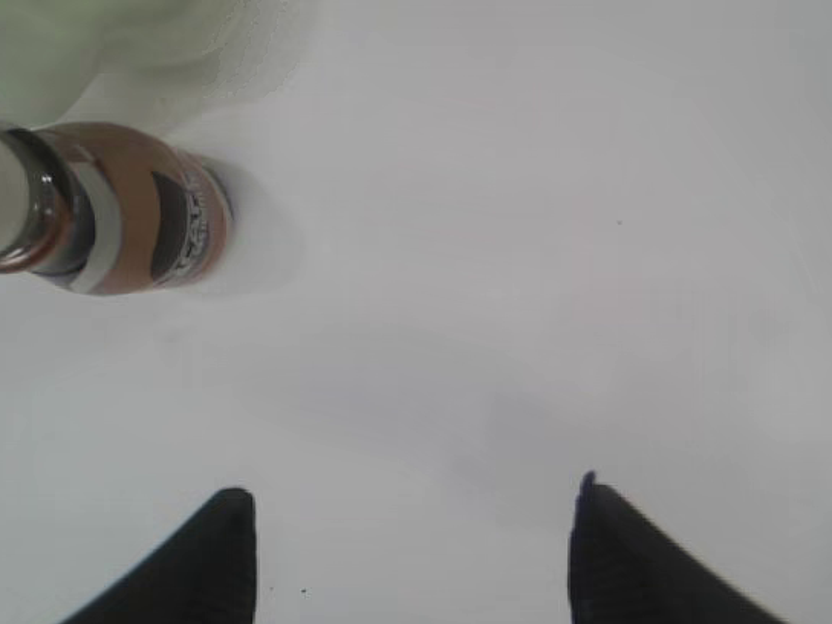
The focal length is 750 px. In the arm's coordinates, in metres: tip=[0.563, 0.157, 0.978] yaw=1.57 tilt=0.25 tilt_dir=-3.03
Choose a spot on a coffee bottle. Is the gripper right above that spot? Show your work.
Coffee bottle: at (94, 214)
Going straight down, the gripper lands at: (419, 358)
Gap right in the image: about -0.090 m
Gap up in the image: about 0.056 m
Image right, in the arm's axes = (cos(yaw), sin(yaw)) = (cos(1.57), sin(1.57)) = (0.001, 1.000)
Image up, in the arm's axes = (-sin(yaw), cos(yaw)) = (-1.000, 0.001)
Move = gap right * image right + gap up * image up = -0.090 * (0.001, 1.000) + 0.056 * (-1.000, 0.001) = (-0.056, -0.090) m
Target = tip + move = (0.563, 0.157) + (-0.056, -0.090) = (0.507, 0.067) m
Length of the move = sqrt((-0.056)^2 + (-0.090)^2) = 0.106 m
Lined up (within 0.02 m)? 0.106 >= 0.02, so no
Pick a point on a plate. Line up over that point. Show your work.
Plate: at (63, 46)
Going straight down, the gripper lands at: (419, 358)
Gap right in the image: about -0.147 m
Gap up in the image: about 0.130 m
Image right, in the arm's axes = (cos(yaw), sin(yaw)) = (cos(1.57), sin(1.57)) = (0.001, 1.000)
Image up, in the arm's axes = (-sin(yaw), cos(yaw)) = (-1.000, 0.001)
Move = gap right * image right + gap up * image up = -0.147 * (0.001, 1.000) + 0.130 * (-1.000, 0.001) = (-0.130, -0.147) m
Target = tip + move = (0.563, 0.157) + (-0.130, -0.147) = (0.433, 0.010) m
Length of the move = sqrt((-0.130)^2 + (-0.147)^2) = 0.196 m
Lined up before moving (within 0.02 m)? 0.196 >= 0.02, so no
